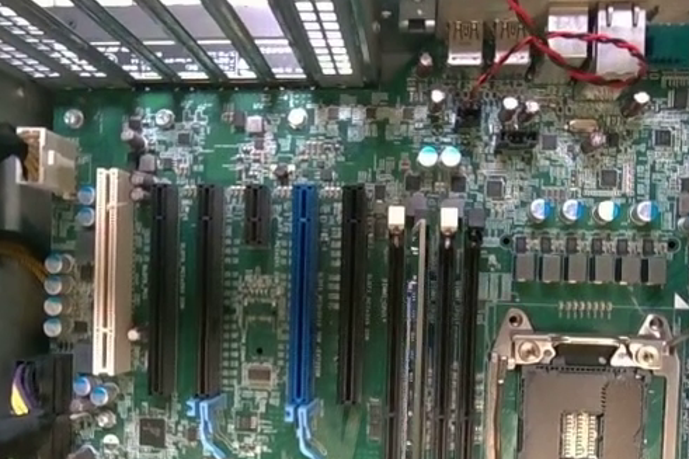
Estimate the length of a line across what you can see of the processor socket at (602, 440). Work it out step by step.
Real size ≈ 7.9 cm
Edges: (484, 436), (678, 444)
Size in the image = √((678 − 484)² + (444 − 436)²) = 194 px
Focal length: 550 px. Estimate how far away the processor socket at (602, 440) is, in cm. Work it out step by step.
Depth = focal length × real size ÷ size in the image = 550 × 7.9 ÷ 194 = 22.4 cm
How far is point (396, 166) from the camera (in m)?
0.23
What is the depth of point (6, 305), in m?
0.23
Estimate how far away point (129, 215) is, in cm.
23.7
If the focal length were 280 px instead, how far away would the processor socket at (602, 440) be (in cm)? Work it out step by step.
Depth = focal length × real size ÷ size in the image = 280 × 7.9 ÷ 194 = 11.4 cm
